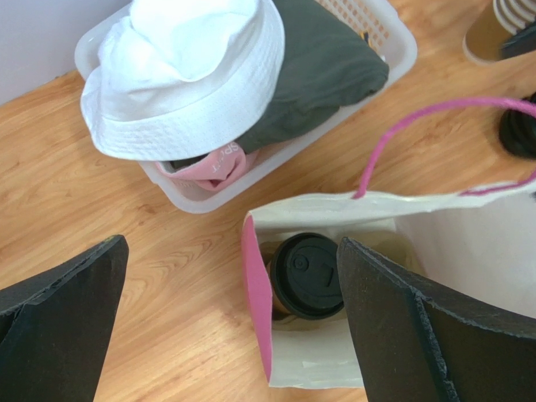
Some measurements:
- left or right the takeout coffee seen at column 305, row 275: Right.
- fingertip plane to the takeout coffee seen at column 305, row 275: 10cm.
